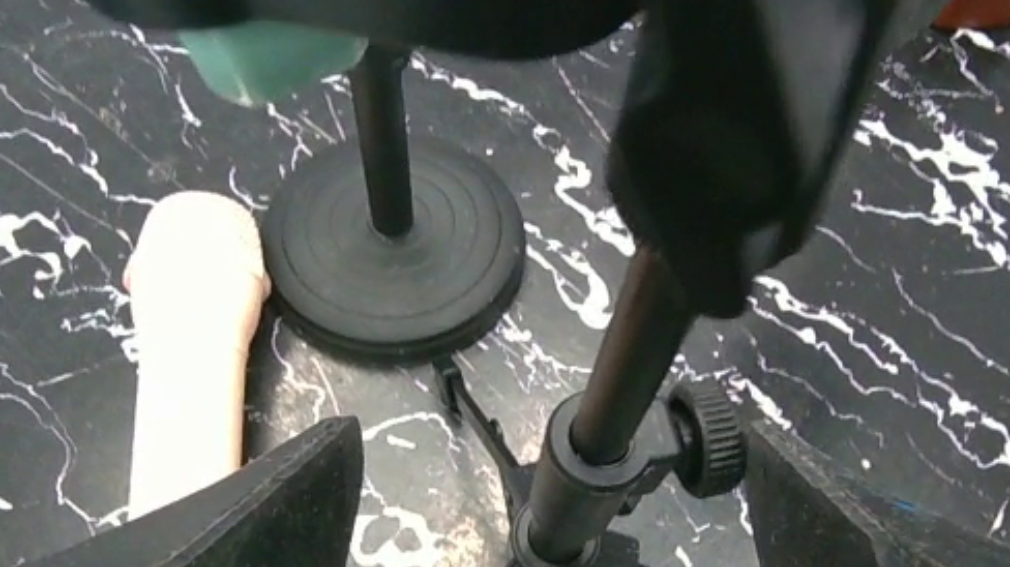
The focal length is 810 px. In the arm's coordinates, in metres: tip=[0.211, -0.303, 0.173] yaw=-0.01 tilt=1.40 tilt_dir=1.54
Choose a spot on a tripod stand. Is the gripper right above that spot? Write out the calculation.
Tripod stand: at (615, 437)
Where the gripper would land: (552, 440)
Offset right in the picture ≈ 0.008 m
Offset up in the picture ≈ -0.008 m
Picture right, in the arm's axes = (cos(yaw), sin(yaw)) = (cos(-0.01), sin(-0.01)) = (1.000, -0.010)
Picture up, in the arm's axes = (-sin(yaw), cos(yaw)) = (0.010, 1.000)
Move = offset right × picture right + offset up × picture up = 0.008 × (1.000, -0.010) + (-0.008) × (0.010, 1.000) = (0.008, -0.008) m
New position = tip + move = (0.211, -0.303) + (0.008, -0.008) = (0.219, -0.311) m
Length of the move = √(0.008² + (-0.008)²) = 0.011 m
Lined up (within 0.02 m)? 0.011 < 0.02, so yes
